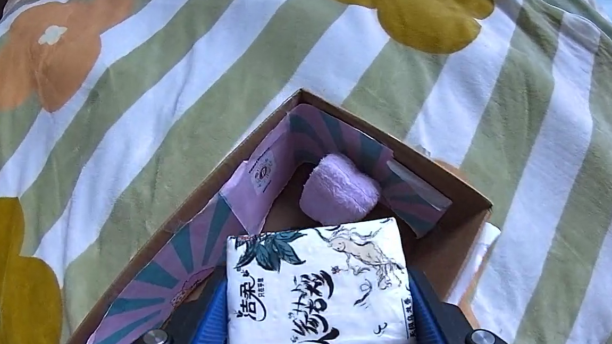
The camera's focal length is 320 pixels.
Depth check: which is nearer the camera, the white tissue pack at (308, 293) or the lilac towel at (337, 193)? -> white tissue pack
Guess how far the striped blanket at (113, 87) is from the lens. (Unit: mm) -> 312
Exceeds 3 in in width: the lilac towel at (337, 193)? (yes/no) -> No
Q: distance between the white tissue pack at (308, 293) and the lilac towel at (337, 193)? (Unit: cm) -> 13.2
